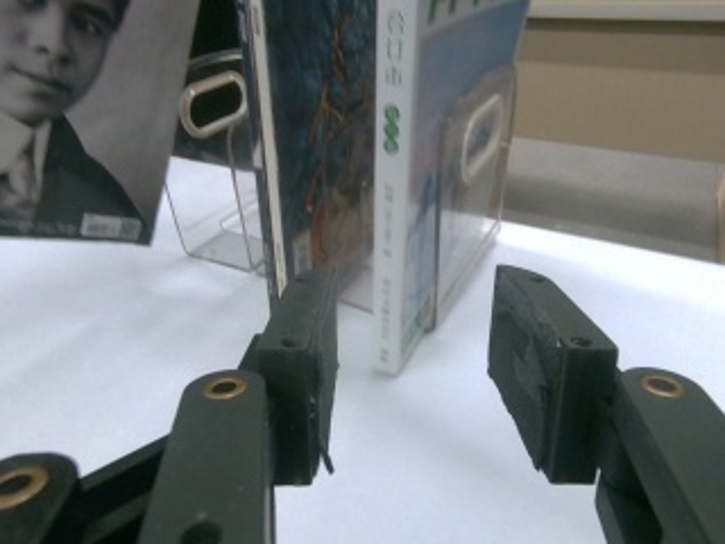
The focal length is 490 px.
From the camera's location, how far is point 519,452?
0.26 meters

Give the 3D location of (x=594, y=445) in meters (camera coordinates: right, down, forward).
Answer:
(0.036, 0.027, 0.075)

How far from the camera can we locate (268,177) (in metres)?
0.27

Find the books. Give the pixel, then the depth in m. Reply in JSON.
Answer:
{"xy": [406, 171], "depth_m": 0.221}

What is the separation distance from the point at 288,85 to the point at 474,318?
0.20 meters

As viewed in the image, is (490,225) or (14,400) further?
(490,225)

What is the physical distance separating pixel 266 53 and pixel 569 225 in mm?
1702

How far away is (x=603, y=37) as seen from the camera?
50.94 inches

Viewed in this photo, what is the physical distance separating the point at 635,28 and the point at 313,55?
4.338ft

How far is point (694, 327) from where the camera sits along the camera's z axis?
1.063ft

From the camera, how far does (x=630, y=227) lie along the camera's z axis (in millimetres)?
1709

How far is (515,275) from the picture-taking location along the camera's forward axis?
96 mm

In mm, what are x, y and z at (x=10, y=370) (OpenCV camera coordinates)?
(-233, 65, 327)

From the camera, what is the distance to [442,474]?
9.74 inches

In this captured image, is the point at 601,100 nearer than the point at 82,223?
No

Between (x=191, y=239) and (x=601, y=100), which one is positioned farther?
(x=601, y=100)

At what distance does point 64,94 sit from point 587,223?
176.0cm

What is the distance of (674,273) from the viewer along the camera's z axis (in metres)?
0.38
